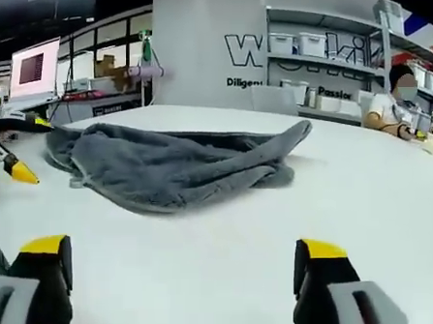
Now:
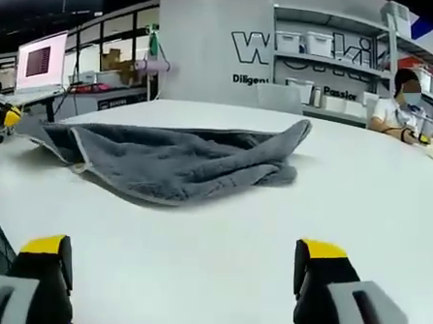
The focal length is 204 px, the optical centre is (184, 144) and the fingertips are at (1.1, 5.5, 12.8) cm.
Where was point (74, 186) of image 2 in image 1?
[71, 191]
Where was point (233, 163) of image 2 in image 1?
[230, 167]
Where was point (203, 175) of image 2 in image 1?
[200, 180]
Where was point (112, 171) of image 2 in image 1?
[109, 180]
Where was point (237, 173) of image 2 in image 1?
[234, 176]
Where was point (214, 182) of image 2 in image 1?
[212, 185]
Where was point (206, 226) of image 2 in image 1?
[204, 232]
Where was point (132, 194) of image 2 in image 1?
[128, 203]
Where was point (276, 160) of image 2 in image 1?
[273, 161]
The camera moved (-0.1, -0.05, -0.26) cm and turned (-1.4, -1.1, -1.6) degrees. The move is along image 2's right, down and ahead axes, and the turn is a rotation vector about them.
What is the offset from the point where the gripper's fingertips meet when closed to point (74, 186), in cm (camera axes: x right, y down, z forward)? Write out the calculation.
Same point in image 1: (71, 191)
Lens distortion: too large to triangulate
Depth by eye ≈ 29.5 cm
Right of the camera ≈ -18.1 cm
Down from the camera ≈ 6.9 cm
From the fingertips = (right, down, depth) - fingertips = (-18.1, 6.9, 29.5) - (1.1, 5.5, 12.8) = (-19.2, 1.4, 16.7) cm
Between the fingers? no
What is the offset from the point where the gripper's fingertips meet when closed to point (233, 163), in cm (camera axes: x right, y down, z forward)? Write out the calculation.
Same point in image 1: (230, 167)
Lens distortion: small
Corrected for the turn = (230, 167) rotated by (1.4, 1.1, 1.6) degrees = (233, 163)
Disparity in x = 233 - 233 = 0 px, too small to triangulate
Depth by eye ≈ 30.3 cm
Right of the camera ≈ 7.4 cm
Down from the camera ≈ 3.0 cm
From the fingertips = (right, down, depth) - fingertips = (7.4, 3.0, 30.3) - (1.1, 5.5, 12.8) = (6.3, -2.5, 17.5) cm
Between the fingers? no
